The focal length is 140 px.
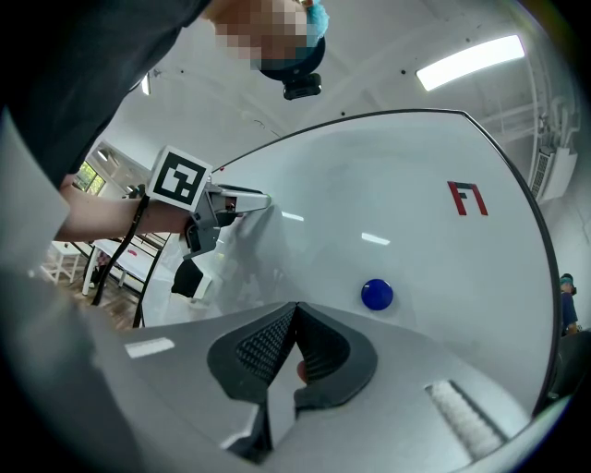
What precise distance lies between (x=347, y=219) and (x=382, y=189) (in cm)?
6.8

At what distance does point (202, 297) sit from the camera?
23.4cm

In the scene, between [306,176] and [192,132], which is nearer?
[306,176]

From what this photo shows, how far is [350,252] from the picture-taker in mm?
154

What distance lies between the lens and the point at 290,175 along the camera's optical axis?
29.7 centimetres

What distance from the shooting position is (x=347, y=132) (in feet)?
0.962

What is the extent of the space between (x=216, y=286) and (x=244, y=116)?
9.202 feet

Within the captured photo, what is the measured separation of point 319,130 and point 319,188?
10.73 inches

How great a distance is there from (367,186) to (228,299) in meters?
0.280

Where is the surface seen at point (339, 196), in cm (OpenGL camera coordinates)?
(6.3, 5.6, -20.3)

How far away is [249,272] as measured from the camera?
0.208m

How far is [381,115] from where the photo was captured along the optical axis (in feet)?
0.908

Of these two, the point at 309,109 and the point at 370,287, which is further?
the point at 309,109

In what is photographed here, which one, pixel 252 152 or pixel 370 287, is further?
pixel 252 152

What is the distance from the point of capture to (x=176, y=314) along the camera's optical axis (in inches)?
10.10

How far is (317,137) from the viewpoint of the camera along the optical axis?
34.6cm

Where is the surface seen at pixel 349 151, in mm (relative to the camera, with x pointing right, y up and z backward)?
(104, 164, -248)

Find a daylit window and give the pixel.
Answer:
[91,174]
